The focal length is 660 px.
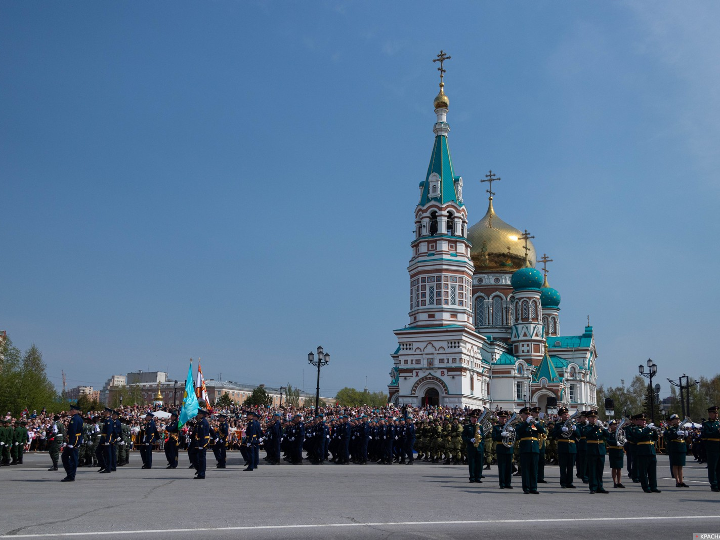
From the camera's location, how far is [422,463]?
82.4 feet

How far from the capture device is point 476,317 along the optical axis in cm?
7189

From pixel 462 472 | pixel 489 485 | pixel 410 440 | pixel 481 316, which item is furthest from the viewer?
pixel 481 316

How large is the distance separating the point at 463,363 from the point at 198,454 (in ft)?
133

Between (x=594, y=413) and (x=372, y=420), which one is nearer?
(x=594, y=413)

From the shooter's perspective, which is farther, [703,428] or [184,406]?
[184,406]

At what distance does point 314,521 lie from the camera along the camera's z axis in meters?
9.12

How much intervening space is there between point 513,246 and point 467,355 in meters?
22.5

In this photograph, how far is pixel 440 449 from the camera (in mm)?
24532

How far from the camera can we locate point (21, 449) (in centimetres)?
2175

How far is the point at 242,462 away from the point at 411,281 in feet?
122

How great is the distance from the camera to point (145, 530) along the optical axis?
816 cm

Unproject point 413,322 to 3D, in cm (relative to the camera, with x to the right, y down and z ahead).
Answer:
(459, 450, 5725)

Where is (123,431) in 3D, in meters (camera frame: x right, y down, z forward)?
(-7.38, 5.04, 20.50)

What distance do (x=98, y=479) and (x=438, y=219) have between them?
151 feet

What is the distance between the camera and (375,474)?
18.5m

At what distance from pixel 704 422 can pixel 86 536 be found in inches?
531

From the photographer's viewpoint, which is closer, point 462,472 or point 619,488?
point 619,488

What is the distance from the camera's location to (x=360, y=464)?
2427cm

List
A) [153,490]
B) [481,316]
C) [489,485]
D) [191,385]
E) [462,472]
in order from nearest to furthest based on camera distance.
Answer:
[153,490], [489,485], [462,472], [191,385], [481,316]

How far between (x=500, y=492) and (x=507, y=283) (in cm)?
6004

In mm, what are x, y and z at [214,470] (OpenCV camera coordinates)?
(-4187, 5796, 18998)

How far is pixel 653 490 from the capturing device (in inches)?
558
